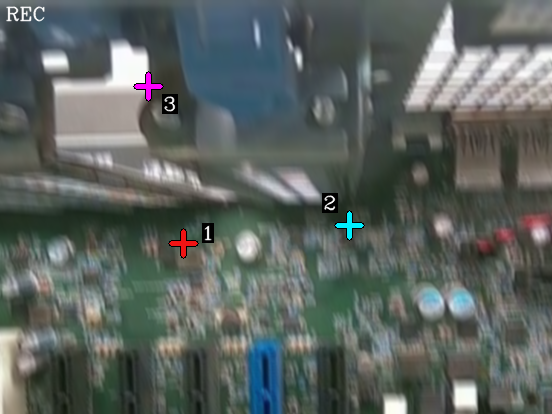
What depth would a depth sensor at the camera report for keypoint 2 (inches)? Approximately 7.4 inches.
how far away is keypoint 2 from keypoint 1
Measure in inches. My estimate is 2.1 inches.
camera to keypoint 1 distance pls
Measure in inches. I'd say 7.6 inches.
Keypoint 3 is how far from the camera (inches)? 3.3 inches or so.
